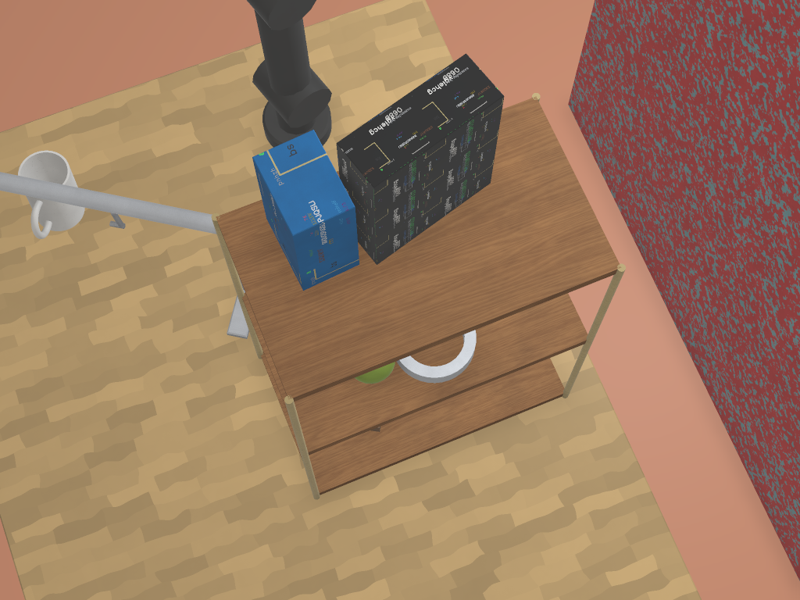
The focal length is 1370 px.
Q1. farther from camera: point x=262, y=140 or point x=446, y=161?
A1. Point x=262, y=140 is farther.

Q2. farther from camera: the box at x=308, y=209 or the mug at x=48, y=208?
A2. The mug is farther.

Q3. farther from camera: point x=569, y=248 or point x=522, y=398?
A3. Point x=522, y=398 is farther.

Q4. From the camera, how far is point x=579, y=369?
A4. It's 6.0 feet away.

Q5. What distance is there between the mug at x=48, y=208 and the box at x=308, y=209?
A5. About 2.3 feet.

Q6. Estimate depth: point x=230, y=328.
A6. Estimated at 6.5 feet.

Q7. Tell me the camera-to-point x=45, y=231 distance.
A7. The camera is 6.3 feet from point x=45, y=231.

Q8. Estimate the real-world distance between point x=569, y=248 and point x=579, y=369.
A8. ~1.3 feet

